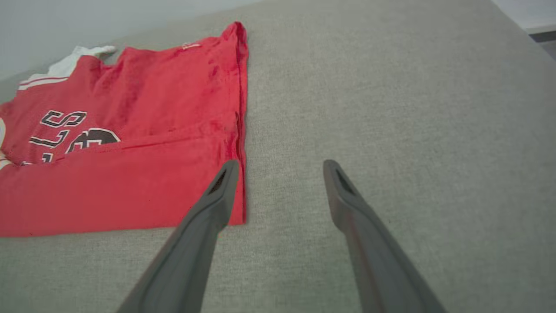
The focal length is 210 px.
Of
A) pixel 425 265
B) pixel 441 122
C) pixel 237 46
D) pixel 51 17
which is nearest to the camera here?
pixel 425 265

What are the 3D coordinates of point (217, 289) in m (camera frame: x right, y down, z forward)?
(-0.045, 0.102, 0.159)

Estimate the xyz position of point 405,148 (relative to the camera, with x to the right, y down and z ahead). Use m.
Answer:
(0.107, -0.005, 0.177)

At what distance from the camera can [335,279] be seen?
0.150m

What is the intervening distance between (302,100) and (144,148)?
6.60 inches

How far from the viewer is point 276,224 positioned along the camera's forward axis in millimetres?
169

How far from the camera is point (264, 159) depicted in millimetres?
192

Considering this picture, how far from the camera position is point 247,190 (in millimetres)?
183

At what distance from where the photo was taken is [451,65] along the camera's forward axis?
0.209m

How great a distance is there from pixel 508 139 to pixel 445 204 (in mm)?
83

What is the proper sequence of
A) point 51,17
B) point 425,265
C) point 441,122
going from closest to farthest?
point 425,265 → point 441,122 → point 51,17

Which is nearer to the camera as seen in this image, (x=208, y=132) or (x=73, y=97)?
(x=208, y=132)

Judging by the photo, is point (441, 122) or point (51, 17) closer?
point (441, 122)

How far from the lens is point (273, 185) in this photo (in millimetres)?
181

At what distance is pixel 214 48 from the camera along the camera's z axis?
270 millimetres

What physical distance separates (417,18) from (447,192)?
21.5cm

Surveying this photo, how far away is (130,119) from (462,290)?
33.7 centimetres

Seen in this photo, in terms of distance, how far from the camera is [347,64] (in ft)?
0.744

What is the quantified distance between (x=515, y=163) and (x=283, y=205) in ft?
0.610

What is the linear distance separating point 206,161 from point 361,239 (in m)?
0.158

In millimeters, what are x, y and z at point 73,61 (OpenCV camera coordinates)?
(-363, -164, 362)

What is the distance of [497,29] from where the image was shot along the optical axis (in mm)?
228

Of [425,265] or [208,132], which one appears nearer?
[425,265]
